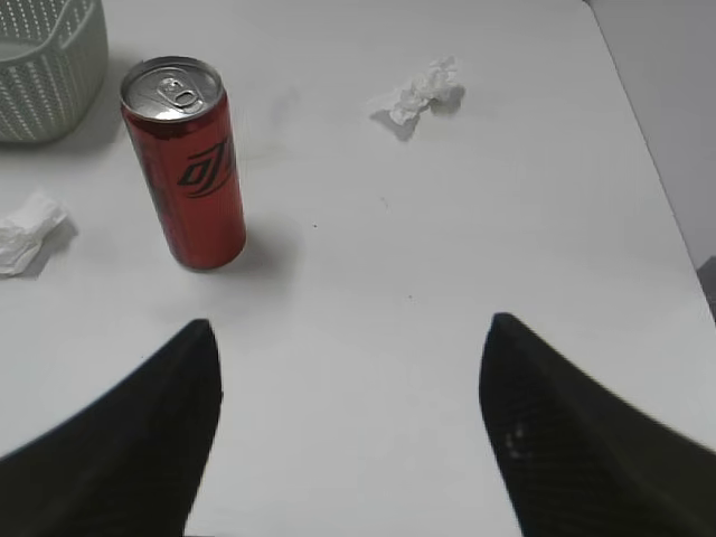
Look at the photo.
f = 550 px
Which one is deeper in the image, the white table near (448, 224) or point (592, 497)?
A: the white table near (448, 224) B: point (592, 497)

A: the white table near (448, 224)

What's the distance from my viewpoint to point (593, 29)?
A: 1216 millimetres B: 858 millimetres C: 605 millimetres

C: 605 millimetres

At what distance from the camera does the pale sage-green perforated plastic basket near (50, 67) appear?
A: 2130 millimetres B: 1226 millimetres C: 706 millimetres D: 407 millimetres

D: 407 millimetres

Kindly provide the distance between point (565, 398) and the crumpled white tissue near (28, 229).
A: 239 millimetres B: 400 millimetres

B: 400 millimetres

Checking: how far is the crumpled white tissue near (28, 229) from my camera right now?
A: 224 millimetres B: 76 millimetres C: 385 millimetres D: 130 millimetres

C: 385 millimetres

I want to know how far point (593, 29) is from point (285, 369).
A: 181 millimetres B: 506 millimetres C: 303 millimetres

B: 506 millimetres

